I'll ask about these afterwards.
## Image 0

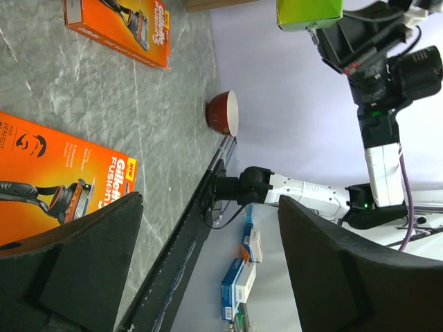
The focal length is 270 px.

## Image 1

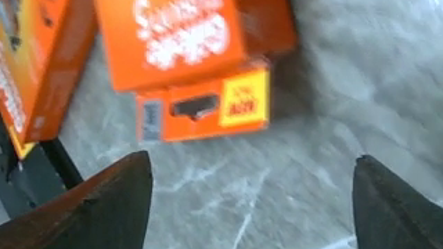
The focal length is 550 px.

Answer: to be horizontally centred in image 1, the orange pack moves right.
